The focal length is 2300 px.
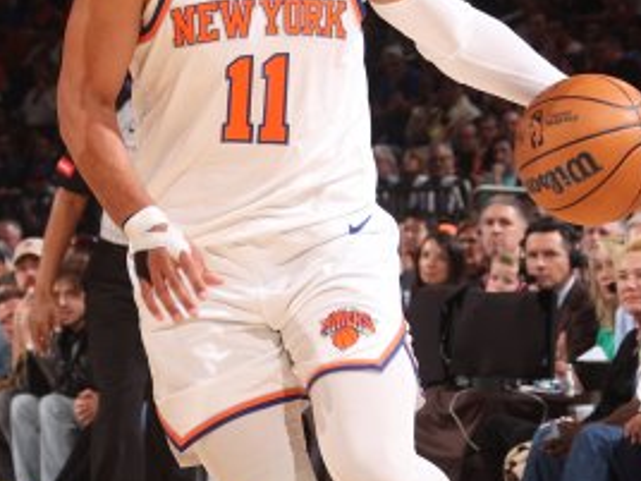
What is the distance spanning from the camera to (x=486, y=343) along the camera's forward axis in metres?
8.58

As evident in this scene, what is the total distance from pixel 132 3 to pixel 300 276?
2.07 feet

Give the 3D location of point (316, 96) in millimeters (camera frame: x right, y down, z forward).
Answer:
(-7, -285, 4575)

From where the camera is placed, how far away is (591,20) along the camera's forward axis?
18.1 m

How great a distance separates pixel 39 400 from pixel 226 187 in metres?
6.13

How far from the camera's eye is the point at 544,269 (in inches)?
342

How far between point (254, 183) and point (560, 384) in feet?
14.2

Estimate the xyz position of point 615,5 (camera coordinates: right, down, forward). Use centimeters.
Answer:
(230, -183, 1806)

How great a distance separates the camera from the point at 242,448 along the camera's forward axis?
447 cm

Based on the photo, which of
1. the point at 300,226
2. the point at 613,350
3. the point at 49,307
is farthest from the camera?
the point at 613,350

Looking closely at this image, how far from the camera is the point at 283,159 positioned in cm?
453

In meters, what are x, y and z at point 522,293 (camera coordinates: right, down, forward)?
(0.75, 0.20, 8.65)

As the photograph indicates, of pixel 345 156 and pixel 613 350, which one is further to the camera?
pixel 613 350

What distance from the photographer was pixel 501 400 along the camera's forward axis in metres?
8.43

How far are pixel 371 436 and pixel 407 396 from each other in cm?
17

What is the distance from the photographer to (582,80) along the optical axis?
193 inches

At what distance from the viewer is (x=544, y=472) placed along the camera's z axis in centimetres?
806

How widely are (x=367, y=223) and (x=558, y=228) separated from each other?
15.4 ft

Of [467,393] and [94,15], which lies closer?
[94,15]

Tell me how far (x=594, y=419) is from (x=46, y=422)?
319cm

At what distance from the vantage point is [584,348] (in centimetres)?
873

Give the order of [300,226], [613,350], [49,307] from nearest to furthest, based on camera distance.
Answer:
[300,226], [49,307], [613,350]
